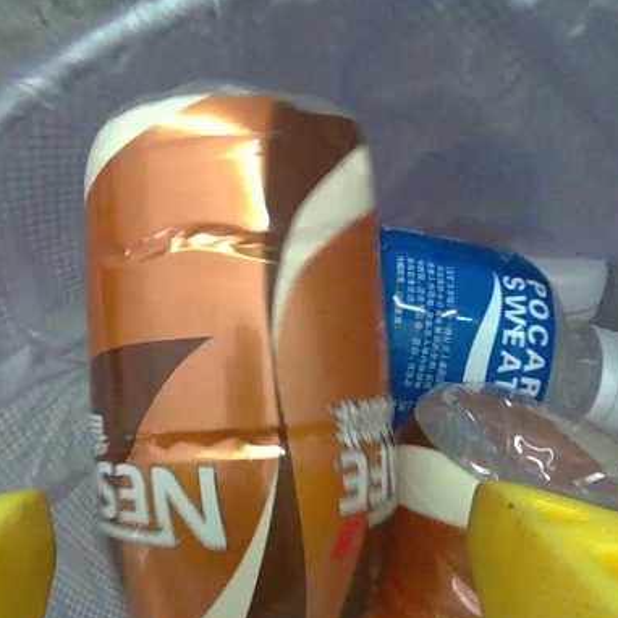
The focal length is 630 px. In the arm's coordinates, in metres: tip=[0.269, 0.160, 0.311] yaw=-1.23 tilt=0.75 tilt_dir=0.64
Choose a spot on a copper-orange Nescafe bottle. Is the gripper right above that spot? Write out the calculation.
Copper-orange Nescafe bottle: at (220, 376)
Spot straight below the gripper: (268, 515)
Gap right in the image ~ -0.006 m
Gap up in the image ~ 0.021 m
Image right, in the arm's axes = (cos(yaw), sin(yaw)) = (cos(-1.23), sin(-1.23)) = (0.334, -0.942)
Image up, in the arm's axes = (-sin(yaw), cos(yaw)) = (0.942, 0.334)
Move = gap right * image right + gap up * image up = -0.006 * (0.334, -0.942) + 0.021 * (0.942, 0.334) = (0.018, 0.013) m
Target = tip + move = (0.269, 0.160) + (0.018, 0.013) = (0.287, 0.173) m
Length of the move = sqrt(0.018**2 + 0.013**2) = 0.022 m
Lined up (within 0.02 m)? 0.022 >= 0.02, so no
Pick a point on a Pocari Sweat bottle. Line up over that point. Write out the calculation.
Pocari Sweat bottle: at (463, 327)
Spot straight below the gripper: (268, 515)
Gap right in the image ~ 0.035 m
Gap up in the image ~ 0.039 m
Image right, in the arm's axes = (cos(yaw), sin(yaw)) = (cos(-1.23), sin(-1.23)) = (0.334, -0.942)
Image up, in the arm's axes = (-sin(yaw), cos(yaw)) = (0.942, 0.334)
Move = gap right * image right + gap up * image up = 0.035 * (0.334, -0.942) + 0.039 * (0.942, 0.334) = (0.048, -0.020) m
Target = tip + move = (0.269, 0.160) + (0.048, -0.020) = (0.317, 0.140) m
Length of the move = sqrt(0.048**2 + (-0.020)**2) = 0.052 m
Already lined up (within 0.02 m)? 0.052 >= 0.02, so no
